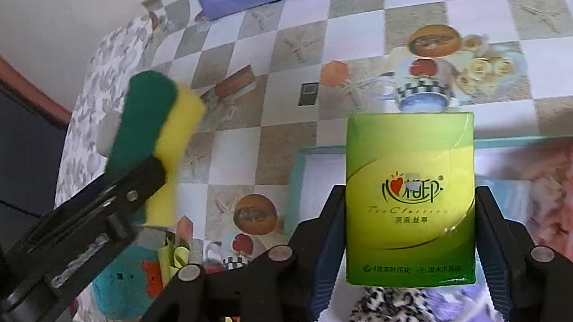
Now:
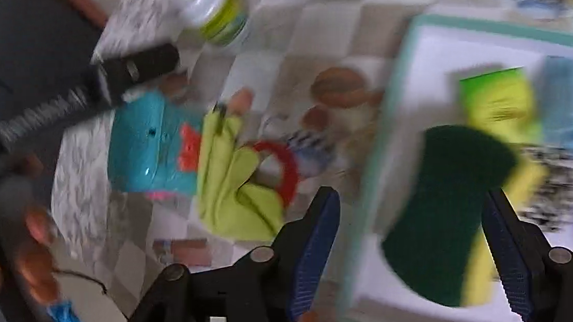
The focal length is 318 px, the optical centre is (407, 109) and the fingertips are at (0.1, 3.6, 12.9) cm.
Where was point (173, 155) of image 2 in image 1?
[141, 289]
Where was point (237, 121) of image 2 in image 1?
[184, 250]
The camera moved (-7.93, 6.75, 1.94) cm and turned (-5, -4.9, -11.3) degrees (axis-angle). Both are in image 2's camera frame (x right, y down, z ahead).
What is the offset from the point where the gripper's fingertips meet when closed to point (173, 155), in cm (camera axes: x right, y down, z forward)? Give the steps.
Match in image 1: (141, 289)
Lens distortion: too large to triangulate
Depth by eye ~ 20.4 cm
Right of the camera ~ -18.8 cm
Down from the camera ~ 3.7 cm
Offset = (right, down, depth) - fingertips = (-18.8, 3.7, 20.4) - (0.1, 3.6, 12.9) = (-18.9, 0.1, 7.5) cm
Between the fingers? no
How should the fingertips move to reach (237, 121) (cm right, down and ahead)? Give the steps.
Match in image 1: (184, 250)
Lens distortion: too large to triangulate
Depth by eye ~ 26.2 cm
Right of the camera ~ -15.5 cm
Down from the camera ~ 1.1 cm
Offset = (right, down, depth) - fingertips = (-15.5, 1.1, 26.2) - (0.1, 3.6, 12.9) = (-15.6, -2.5, 13.3) cm
Between the fingers? no
